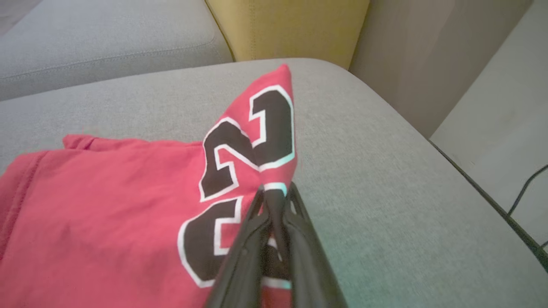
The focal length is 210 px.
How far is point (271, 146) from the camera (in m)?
0.09
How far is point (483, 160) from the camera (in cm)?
59.3
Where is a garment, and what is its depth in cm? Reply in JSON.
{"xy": [124, 208], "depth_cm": 12.4}
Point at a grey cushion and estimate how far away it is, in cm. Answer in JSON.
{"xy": [425, 250], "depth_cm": 16.7}
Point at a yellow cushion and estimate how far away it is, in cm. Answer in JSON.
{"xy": [271, 28], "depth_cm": 44.6}
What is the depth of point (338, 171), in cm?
20.6
